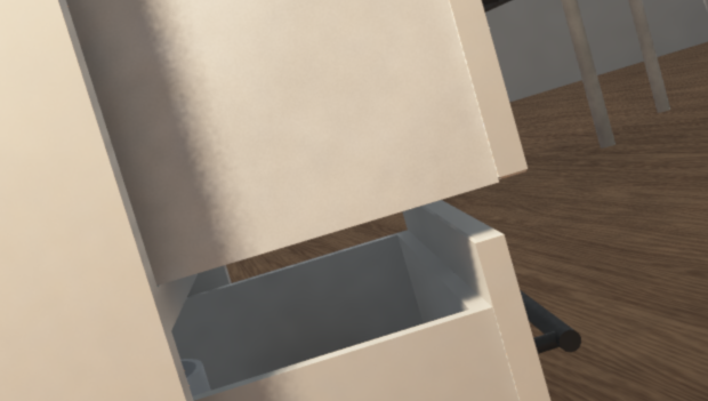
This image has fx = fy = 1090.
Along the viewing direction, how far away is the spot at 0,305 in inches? About 15.3 inches.
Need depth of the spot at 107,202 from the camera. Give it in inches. About 15.3 inches.
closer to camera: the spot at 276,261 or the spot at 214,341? The spot at 214,341.
